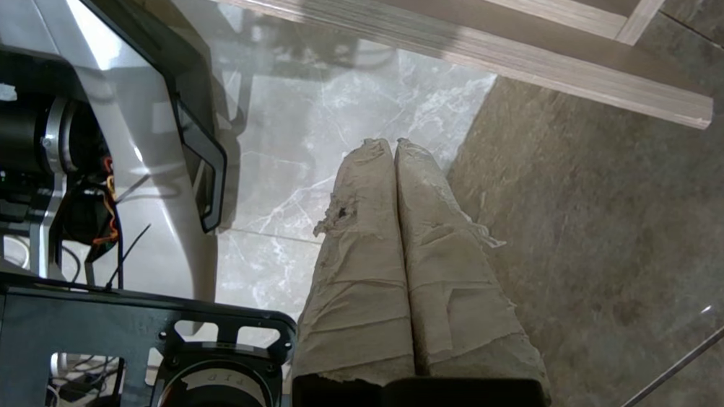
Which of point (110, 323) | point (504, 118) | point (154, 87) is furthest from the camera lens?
point (504, 118)

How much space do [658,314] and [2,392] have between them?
1.745 ft

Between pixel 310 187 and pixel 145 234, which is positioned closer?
pixel 145 234

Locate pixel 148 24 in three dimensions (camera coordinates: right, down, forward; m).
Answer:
(-0.253, -0.211, 0.533)

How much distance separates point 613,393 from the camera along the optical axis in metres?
0.442

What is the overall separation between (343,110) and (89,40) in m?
0.424

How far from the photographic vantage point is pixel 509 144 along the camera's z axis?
718mm

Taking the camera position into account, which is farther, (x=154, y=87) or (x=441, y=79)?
(x=441, y=79)

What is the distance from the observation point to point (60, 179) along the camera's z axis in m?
0.628

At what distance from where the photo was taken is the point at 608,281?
0.468m

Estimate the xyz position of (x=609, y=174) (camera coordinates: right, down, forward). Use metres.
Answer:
(0.259, -0.031, 0.490)

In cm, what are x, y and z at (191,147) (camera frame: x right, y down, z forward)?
(-22.2, -7.3, 59.6)

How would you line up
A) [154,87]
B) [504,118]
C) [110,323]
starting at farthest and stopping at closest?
1. [504,118]
2. [154,87]
3. [110,323]

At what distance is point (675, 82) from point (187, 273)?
65.0 cm

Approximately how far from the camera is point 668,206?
0.413m

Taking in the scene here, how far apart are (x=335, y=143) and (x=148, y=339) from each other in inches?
21.97

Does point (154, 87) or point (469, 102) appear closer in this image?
point (154, 87)

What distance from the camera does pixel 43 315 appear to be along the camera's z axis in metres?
0.345

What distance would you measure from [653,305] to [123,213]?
2.034 ft

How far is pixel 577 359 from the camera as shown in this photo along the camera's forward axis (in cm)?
49.2

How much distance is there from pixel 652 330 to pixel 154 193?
57.0cm

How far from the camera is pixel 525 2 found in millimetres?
340

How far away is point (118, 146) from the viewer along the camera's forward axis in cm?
54.3
